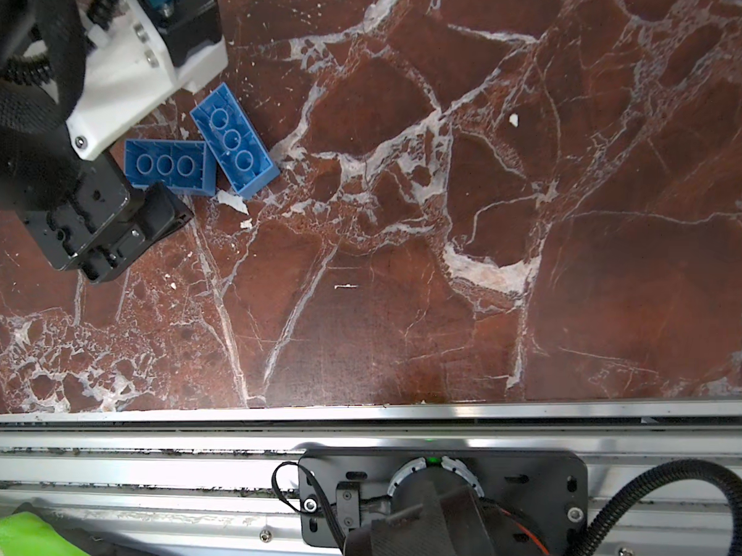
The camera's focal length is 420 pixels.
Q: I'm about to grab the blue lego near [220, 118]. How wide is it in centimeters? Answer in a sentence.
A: A gripper closing on the blue lego near [220, 118] needs an opening of about 3.3 cm.
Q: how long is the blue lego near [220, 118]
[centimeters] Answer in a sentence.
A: Judging from the image, the blue lego near [220, 118] is about 7.0 cm long.
